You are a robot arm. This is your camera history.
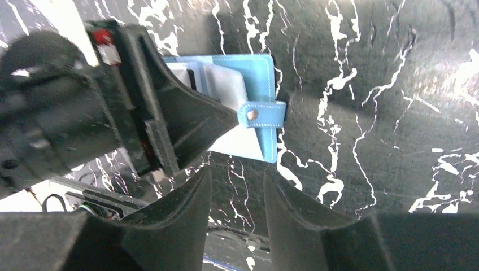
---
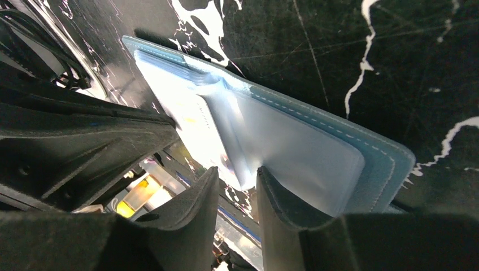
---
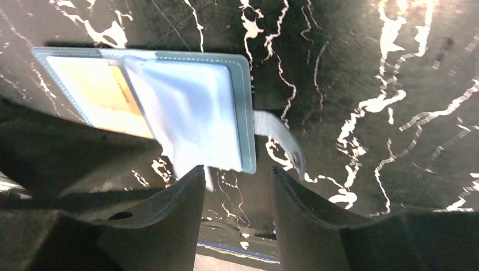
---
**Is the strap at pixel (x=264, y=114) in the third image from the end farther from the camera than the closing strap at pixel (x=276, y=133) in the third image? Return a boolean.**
true

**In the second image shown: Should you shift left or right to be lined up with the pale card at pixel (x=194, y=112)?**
left

